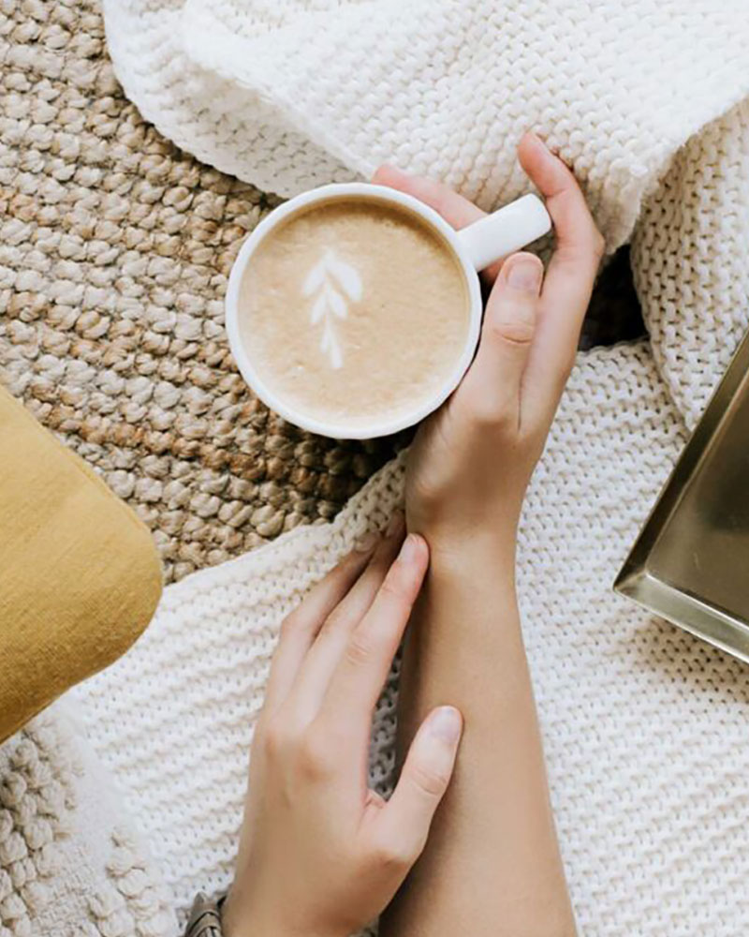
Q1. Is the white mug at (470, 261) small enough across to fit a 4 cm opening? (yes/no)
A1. No.

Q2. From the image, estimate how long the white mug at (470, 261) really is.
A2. Around 11.6 cm long.

